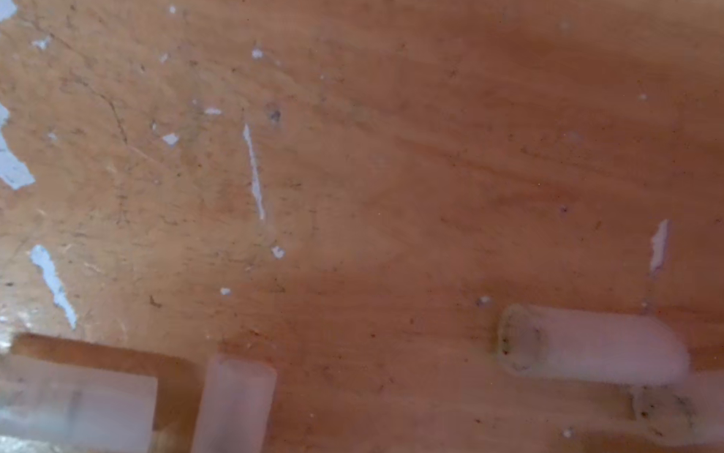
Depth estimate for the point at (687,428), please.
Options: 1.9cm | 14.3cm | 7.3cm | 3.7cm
14.3cm

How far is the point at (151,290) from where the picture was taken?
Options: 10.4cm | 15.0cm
10.4cm

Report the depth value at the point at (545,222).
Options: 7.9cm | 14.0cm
14.0cm

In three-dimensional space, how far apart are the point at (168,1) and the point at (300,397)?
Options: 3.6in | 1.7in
3.6in

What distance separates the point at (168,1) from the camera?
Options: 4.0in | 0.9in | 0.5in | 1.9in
4.0in

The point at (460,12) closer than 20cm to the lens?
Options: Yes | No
Yes

